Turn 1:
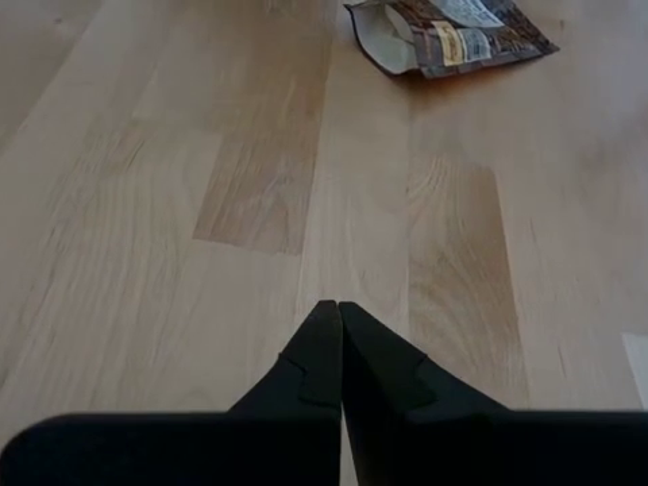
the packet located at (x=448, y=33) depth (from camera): 234 mm
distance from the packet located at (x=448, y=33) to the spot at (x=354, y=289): 154 mm
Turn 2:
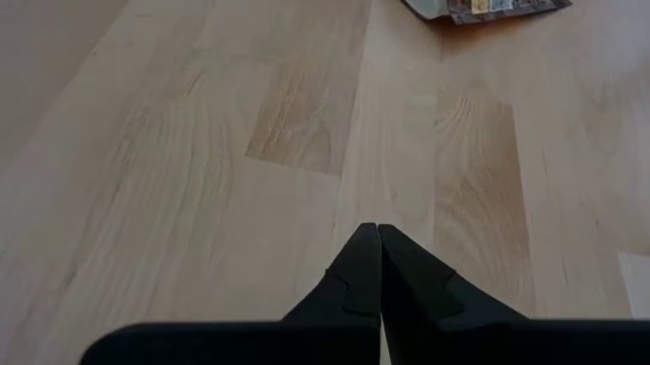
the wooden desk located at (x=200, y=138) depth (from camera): 172 mm
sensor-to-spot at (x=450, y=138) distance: 188 mm
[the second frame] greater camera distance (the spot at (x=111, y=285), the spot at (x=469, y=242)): the spot at (x=469, y=242)
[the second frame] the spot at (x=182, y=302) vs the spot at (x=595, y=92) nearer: the spot at (x=182, y=302)
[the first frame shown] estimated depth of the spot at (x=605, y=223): 208 mm
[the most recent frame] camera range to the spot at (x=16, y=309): 131 mm
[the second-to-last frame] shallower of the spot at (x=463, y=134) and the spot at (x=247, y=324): the spot at (x=247, y=324)
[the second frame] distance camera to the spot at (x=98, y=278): 138 mm
